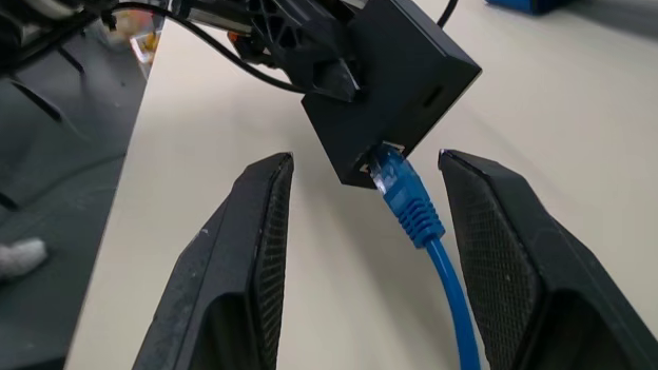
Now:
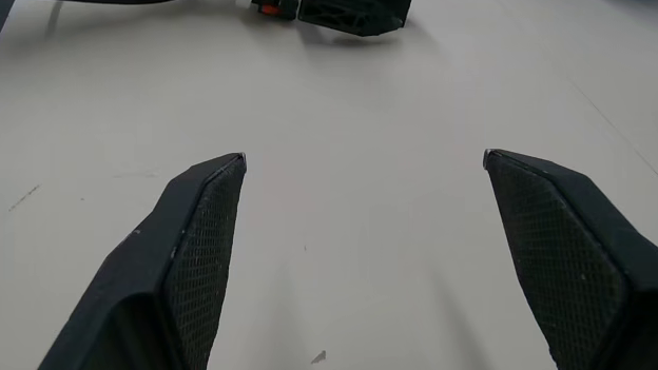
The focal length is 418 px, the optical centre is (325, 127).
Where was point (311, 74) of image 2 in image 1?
hidden
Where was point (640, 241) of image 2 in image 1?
on the gripper
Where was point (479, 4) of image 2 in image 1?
[545, 77]
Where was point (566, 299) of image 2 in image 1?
on the gripper
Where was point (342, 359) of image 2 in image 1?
out of view
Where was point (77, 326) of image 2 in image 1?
on the gripper
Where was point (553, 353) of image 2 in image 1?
on the gripper
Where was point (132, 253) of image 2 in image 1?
on the gripper
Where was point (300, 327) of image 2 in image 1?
out of view
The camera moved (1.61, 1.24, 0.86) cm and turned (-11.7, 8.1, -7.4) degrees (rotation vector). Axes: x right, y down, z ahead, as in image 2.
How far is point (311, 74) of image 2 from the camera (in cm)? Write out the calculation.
In image 1: hidden, so can't triangulate
Estimated depth ≈ 29.3 cm
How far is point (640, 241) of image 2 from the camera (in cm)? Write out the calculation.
In image 1: it moves with the camera, so can't triangulate
Estimated depth ≈ 6.2 cm
